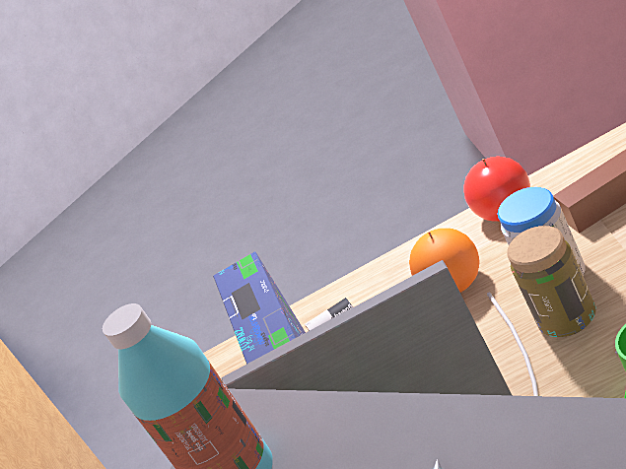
The depth of the jar at [551, 281] is 1.20 metres.
The spot at [603, 322] sits 1.24 metres from the camera.
Of the bottle at [183, 402] and the block at [603, 190], the camera is closer to the bottle.
The distance from the camera to the spot at [577, 131] is 2.55 metres.
The spot at [305, 238] appears at a camera distance of 2.94 metres.
